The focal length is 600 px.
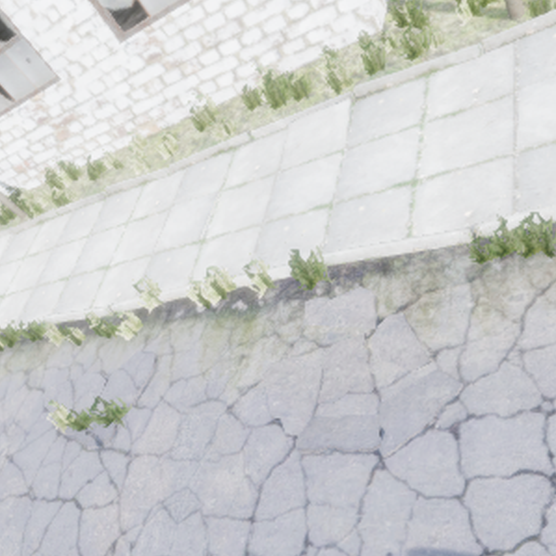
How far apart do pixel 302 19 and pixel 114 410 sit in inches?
264

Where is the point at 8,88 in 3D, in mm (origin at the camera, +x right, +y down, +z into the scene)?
(-8189, -5685, 17448)

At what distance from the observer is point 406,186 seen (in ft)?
24.0

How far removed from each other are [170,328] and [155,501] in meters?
2.47

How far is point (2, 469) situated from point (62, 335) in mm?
2248

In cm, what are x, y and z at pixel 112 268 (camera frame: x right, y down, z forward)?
(-276, -14, 954)

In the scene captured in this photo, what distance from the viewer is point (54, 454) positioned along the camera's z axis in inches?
285

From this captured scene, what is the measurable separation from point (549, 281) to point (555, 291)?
12 centimetres

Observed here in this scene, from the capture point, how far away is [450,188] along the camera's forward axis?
6937 millimetres

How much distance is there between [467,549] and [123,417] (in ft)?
13.8

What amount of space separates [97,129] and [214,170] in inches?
151

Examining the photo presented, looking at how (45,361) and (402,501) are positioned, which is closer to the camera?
(402,501)

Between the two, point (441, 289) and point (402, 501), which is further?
point (441, 289)

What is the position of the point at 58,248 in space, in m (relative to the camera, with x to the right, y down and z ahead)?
(-4.29, -0.57, 11.10)

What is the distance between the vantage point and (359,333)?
20.3 feet

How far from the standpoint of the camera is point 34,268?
11.1 m

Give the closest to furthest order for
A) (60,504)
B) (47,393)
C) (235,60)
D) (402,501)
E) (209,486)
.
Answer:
1. (402,501)
2. (209,486)
3. (60,504)
4. (47,393)
5. (235,60)

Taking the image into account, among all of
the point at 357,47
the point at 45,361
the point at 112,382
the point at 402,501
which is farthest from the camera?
the point at 357,47

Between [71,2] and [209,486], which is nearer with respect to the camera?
[209,486]

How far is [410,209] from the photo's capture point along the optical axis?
703 centimetres

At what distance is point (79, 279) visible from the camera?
9.89m

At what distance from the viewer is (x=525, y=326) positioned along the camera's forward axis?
5.43 metres

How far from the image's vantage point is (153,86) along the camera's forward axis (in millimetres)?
11235
